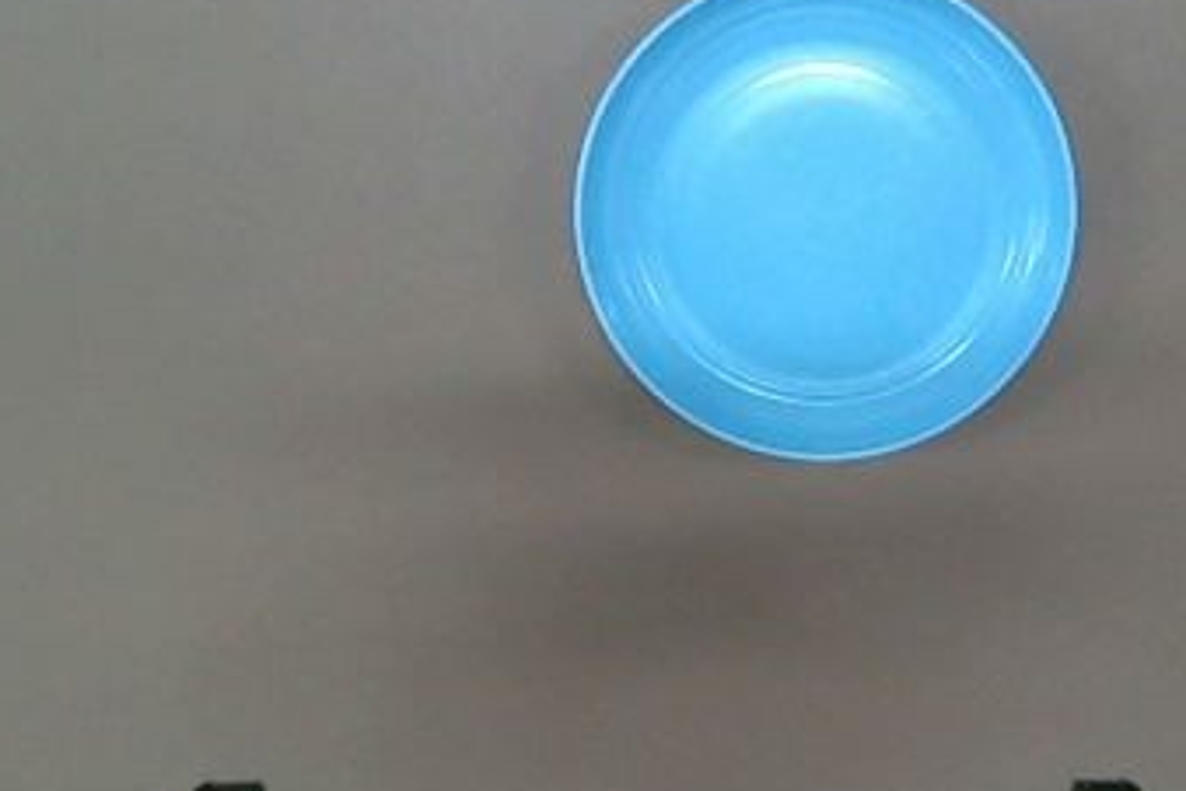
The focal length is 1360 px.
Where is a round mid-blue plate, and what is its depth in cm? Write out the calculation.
Location: (823, 169)
Endpoints: (650, 34), (1002, 386)
Size in the image = √((1002 − 650)² + (386 − 34)²) = 498 px
Physical size ≈ 19.6 cm
Distance = focal length × physical size / size in the image = 1360 × 19.6 / 498 = 53.5 cm
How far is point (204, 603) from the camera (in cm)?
58.9
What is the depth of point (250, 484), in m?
0.579
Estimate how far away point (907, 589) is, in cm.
58.6
